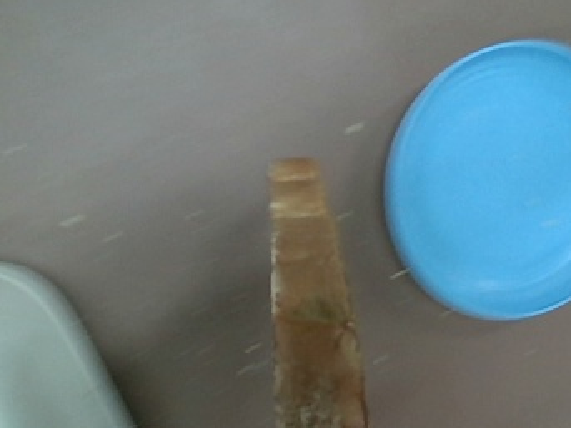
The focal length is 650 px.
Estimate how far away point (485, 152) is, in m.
0.47
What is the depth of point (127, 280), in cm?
43.6
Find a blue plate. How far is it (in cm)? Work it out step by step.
Pixel: (515, 180)
Endpoints: (516, 42), (516, 317)
Size in pixels = 317 - 42 = 275 px
Real size ≈ 19.9 cm
Depth = focal length * real size / size in pixels = 650 * 19.9 / 275 = 47.0 cm
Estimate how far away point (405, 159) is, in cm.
45.1
